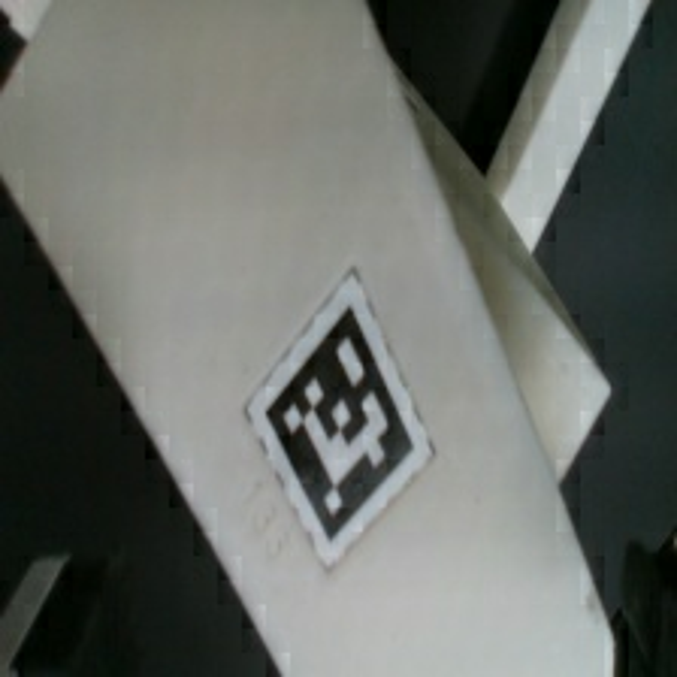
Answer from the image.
(1) Distance of the spot at pixel x=590, y=216 from the lens? No need to be exact. Tell me briefly.
Solution: That's 248 millimeters.
(2) Need depth of the spot at pixel x=469, y=645 from the camera. No need to be exact. Tell me briefly.
Solution: 96 millimeters or so.
(3) Let me know the depth of the spot at pixel x=442, y=418. No need to be exact. Tell me briefly.
Solution: Around 87 millimeters.
(4) What's the range from the camera to the spot at pixel x=152, y=37? No need to be exact. Tell me briefly.
Solution: Estimated at 74 millimeters.
(5) Can you tell how far the spot at pixel x=131, y=469 is from the camera? No need to be exact. Tell me briefly.
Solution: Roughly 285 millimeters.
